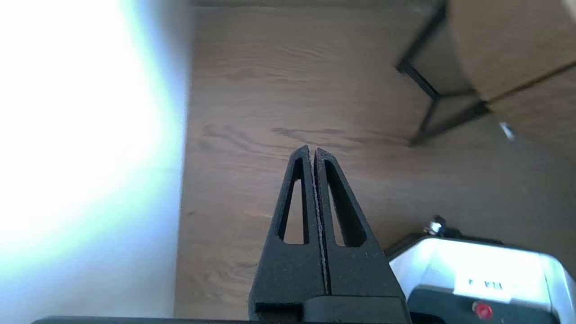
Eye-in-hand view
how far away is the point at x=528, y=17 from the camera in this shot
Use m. Approximately 0.280 meters.
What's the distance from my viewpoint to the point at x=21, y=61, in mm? I'd estimate 392 millimeters.
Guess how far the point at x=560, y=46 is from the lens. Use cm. 26.3 centimeters, roughly.
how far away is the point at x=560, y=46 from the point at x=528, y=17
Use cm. I'd say 4.1 centimeters.
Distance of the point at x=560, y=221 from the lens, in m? Roughly 0.803 meters from the viewpoint.
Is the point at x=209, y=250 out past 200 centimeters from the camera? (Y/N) N
